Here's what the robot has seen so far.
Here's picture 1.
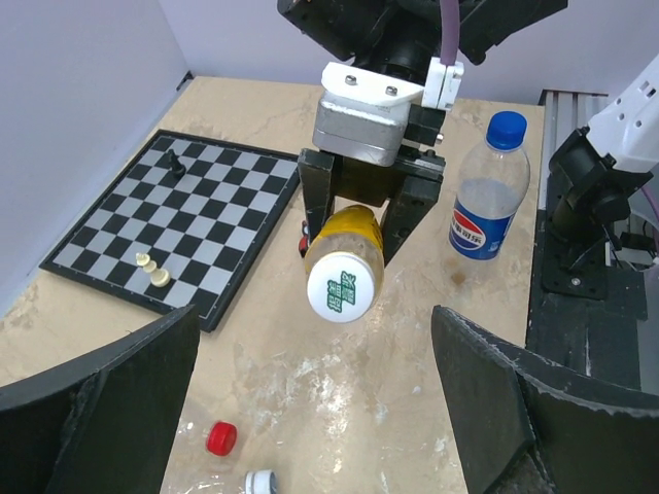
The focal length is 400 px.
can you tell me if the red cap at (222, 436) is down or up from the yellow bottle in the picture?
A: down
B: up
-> A
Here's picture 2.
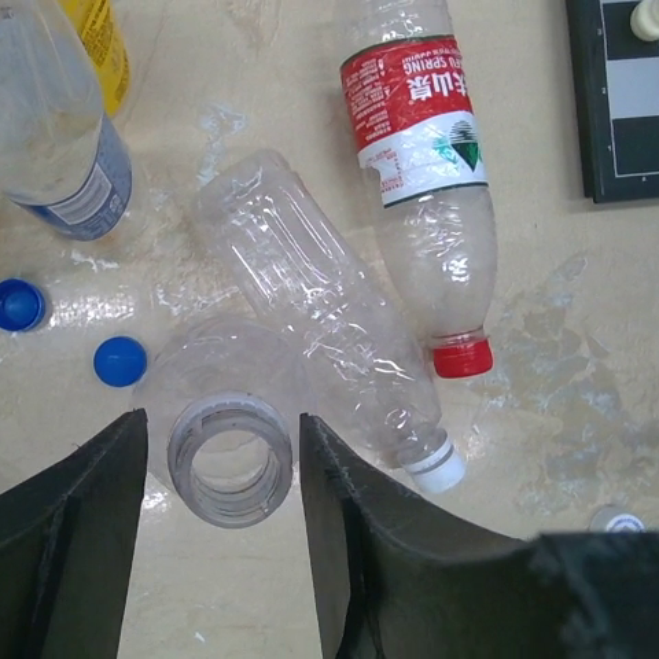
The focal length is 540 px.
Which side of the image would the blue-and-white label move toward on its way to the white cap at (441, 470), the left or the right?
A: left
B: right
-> B
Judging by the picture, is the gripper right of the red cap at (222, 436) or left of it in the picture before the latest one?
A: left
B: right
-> B
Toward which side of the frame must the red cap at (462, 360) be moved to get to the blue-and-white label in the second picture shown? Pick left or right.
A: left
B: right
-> A
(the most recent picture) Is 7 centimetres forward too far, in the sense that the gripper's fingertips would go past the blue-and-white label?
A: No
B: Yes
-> A
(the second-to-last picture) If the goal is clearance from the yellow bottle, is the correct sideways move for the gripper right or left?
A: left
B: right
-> A
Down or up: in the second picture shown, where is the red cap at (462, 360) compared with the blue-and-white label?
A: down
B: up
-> A
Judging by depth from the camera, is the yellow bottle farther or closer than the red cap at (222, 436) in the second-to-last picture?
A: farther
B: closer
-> B
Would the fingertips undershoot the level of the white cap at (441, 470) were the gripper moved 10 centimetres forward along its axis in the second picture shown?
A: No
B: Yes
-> A
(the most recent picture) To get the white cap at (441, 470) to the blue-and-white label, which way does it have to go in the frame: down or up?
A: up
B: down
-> A
